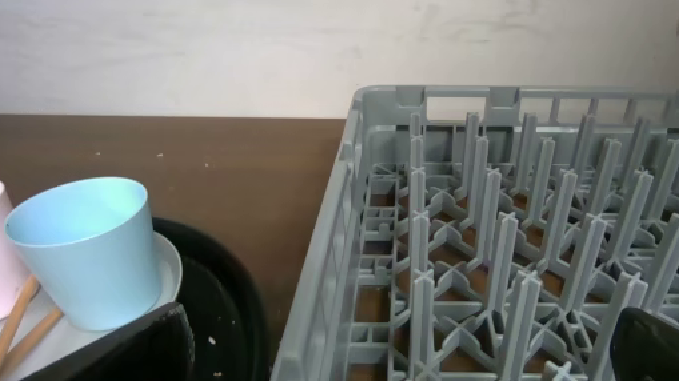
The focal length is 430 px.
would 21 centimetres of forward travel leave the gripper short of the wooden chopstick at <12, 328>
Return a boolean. False
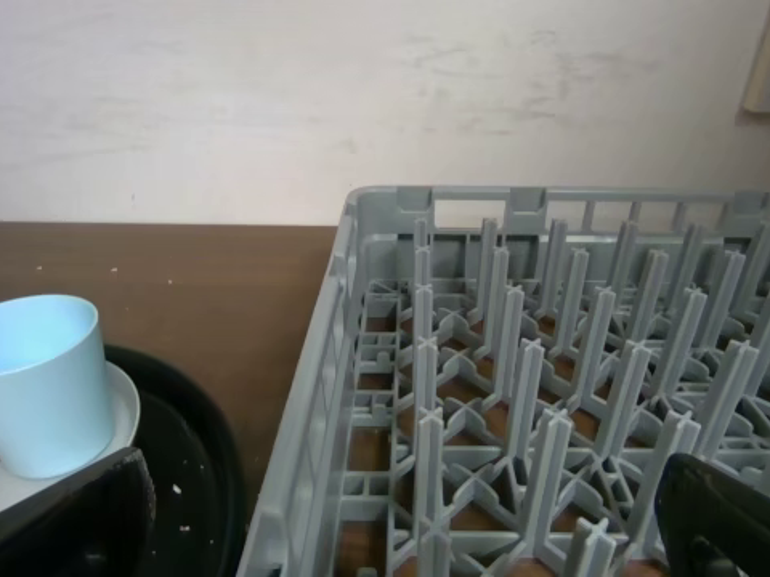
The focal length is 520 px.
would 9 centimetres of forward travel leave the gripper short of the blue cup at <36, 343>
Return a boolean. True
